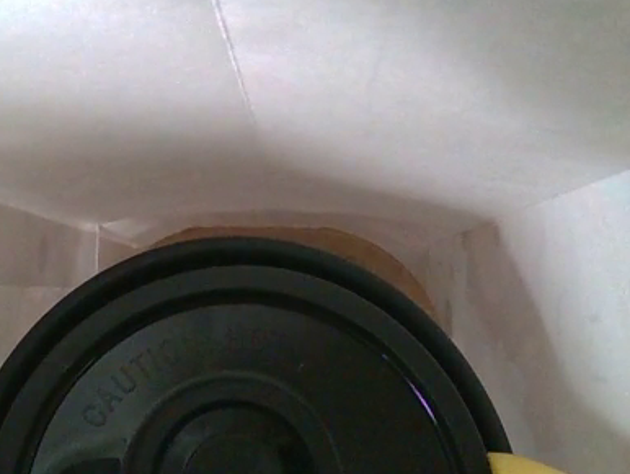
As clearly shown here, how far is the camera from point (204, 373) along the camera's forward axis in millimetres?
82

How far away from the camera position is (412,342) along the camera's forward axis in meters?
0.090

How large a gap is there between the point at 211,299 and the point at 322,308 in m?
0.015

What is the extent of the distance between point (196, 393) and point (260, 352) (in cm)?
1.1

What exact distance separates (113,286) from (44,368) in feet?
0.049

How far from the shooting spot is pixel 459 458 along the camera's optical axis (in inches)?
3.34

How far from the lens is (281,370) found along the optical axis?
88mm

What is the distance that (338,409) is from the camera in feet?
0.285

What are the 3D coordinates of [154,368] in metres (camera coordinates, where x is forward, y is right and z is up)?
(0.085, -0.022, -0.018)

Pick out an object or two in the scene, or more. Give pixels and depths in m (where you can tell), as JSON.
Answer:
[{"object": "paper bag", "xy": [402, 35]}, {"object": "takeout coffee", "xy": [230, 461], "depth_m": 0.077}]

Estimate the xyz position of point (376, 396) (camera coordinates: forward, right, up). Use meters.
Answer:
(0.088, 0.008, -0.022)

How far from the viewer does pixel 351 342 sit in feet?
0.297

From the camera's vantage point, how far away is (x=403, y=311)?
9.5 cm

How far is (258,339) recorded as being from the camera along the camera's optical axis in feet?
0.291
